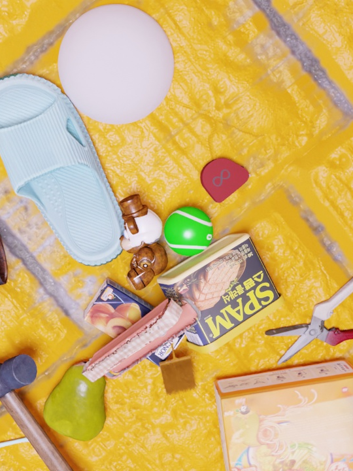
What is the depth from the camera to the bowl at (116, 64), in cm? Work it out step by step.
Edges: (116, 3), (116, 124)
Physical size across the view ~ 15.2 cm
Size in the image = 124 - 3 = 121 px
Focal length ~ 600 px
Depth = focal length * physical size / size in the image = 600 * 15.2 / 121 = 75.4 cm
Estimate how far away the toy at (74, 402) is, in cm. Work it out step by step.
Edges: (80, 362), (80, 440)
Physical size across the view ~ 10.8 cm
Size in the image = 440 - 362 = 78 px
Depth = focal length * physical size / size in the image = 600 * 10.8 / 78 = 83.1 cm
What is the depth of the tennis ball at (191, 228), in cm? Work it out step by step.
Edges: (163, 230), (213, 230)
Physical size across the view ~ 6.6 cm
Size in the image = 213 - 163 = 50 px
Depth = focal length * physical size / size in the image = 600 * 6.6 / 50 = 79.2 cm
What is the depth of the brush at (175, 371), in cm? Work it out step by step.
Edges: (171, 348), (181, 391)
Physical size across the view ~ 5.9 cm
Size in the image = sqrt((181 - 171)**2 + (391 - 348)**2) = 44 px
Depth = focal length * physical size / size in the image = 600 * 5.9 / 44 = 80.5 cm
